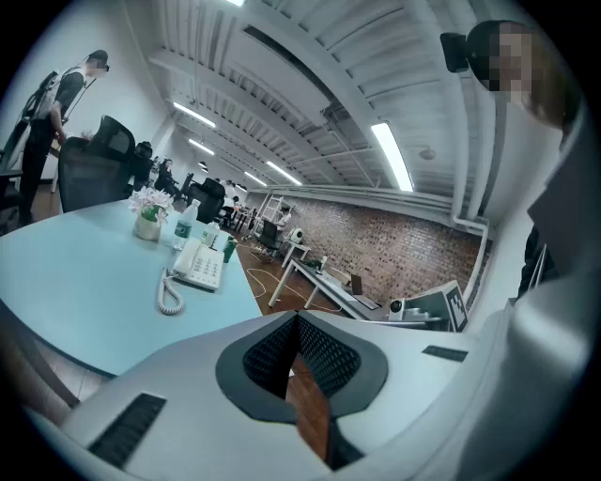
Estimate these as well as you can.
Operator: From this vantage point, how far off is the spot at (236, 265) in metres? Leave out the unit.
Robot: 0.70
Operator: From this vantage point, how far off is the spot at (248, 189) in metres? Leave out the unit.
Robot: 5.22
Operator: From this vantage point, how far off is the telephone at pixel (199, 267) in metres? Leave out the unit.
Robot: 0.43
Operator: From this vantage point, how far off is the spot at (296, 191) in metres? Leave out the unit.
Robot: 4.80
Operator: From this vantage point, how far off is the spot at (300, 275) in metres? Leave out the unit.
Robot: 3.75
Operator: From this vantage point, how far off is the spot at (329, 225) in metres? Leave out the unit.
Robot: 3.69
Operator: How far away from the viewer does the spot at (298, 219) sit in metres? Leave out the unit.
Robot: 4.67
